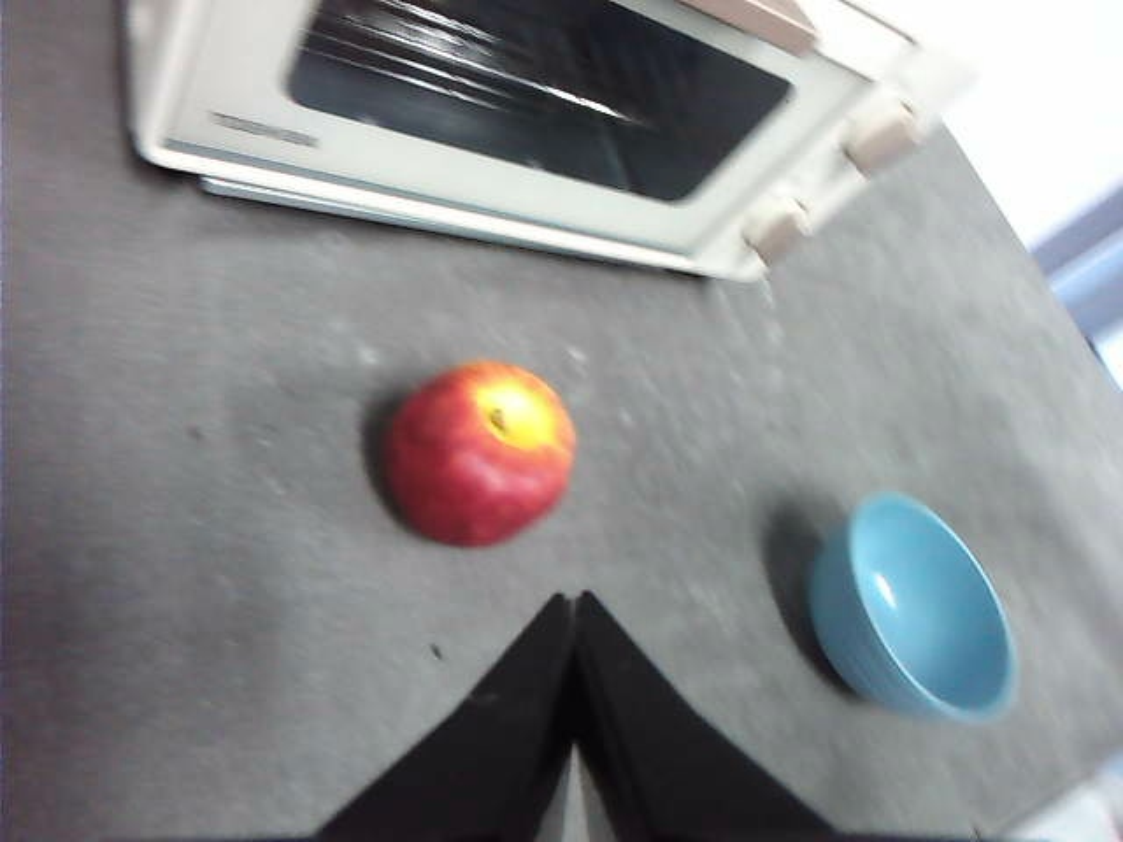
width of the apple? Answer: Approximately 3.1 inches
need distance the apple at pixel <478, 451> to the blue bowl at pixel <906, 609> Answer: Approximately 12.2 inches
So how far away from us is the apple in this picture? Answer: Approximately 11.6 inches
